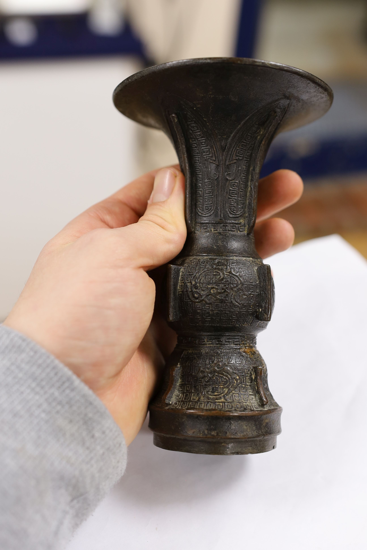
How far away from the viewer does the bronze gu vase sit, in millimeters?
321 mm.
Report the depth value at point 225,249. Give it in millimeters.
319 mm.
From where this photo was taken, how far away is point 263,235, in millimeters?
397 mm.
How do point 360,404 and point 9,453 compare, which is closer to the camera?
Point 9,453.
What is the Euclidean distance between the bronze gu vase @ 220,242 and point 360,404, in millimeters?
130 mm.
